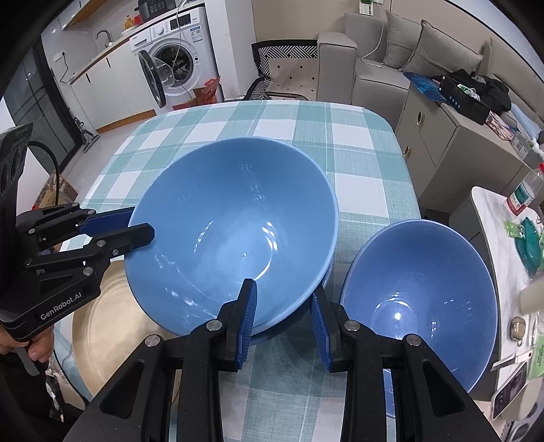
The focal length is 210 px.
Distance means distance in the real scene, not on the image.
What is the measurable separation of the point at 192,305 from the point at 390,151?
0.385m

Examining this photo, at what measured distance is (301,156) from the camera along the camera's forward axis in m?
0.156

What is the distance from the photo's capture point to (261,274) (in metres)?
0.190

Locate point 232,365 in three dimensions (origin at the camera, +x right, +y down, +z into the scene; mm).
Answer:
(-18, 47, 63)

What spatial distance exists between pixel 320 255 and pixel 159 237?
0.142 meters

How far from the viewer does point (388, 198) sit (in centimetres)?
27.3

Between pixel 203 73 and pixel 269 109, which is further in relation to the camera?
pixel 203 73

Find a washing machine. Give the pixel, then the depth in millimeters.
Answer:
[176, 70], 944 millimeters

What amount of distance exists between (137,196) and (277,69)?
5.647ft

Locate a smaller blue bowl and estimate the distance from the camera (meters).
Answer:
[418,292], 0.180 meters

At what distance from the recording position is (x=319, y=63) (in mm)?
738

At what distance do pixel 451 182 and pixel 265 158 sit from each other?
2.159 ft

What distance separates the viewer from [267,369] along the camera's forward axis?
7.13 inches

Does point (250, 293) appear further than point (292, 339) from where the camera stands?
No

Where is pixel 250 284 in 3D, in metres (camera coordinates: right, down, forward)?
(-0.018, 0.027, 0.113)

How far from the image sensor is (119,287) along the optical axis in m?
0.207

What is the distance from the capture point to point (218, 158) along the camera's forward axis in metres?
0.182

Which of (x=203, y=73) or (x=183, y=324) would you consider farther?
(x=203, y=73)

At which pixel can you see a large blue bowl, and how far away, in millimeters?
(234,231), 205 millimeters

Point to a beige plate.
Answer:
[112, 326]

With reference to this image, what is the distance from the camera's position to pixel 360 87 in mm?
796
